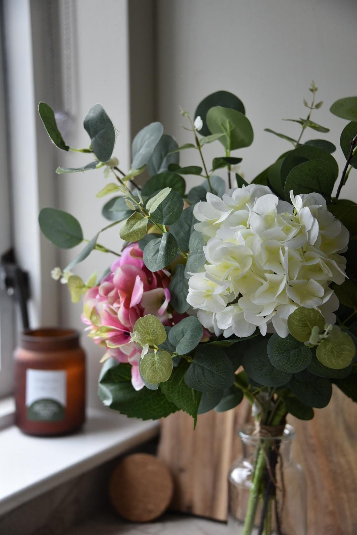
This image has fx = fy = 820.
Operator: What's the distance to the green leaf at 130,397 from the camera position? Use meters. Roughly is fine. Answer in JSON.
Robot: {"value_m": 0.79}
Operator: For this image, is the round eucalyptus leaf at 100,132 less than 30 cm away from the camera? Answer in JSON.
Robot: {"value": false}
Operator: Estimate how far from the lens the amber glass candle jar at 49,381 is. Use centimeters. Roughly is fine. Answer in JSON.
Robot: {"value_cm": 105}
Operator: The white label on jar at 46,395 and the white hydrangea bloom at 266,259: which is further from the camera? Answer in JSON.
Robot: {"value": "white label on jar"}
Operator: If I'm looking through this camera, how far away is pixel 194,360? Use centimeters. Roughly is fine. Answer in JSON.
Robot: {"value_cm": 73}
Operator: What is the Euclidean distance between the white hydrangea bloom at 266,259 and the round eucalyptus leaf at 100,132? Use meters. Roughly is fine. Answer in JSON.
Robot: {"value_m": 0.20}
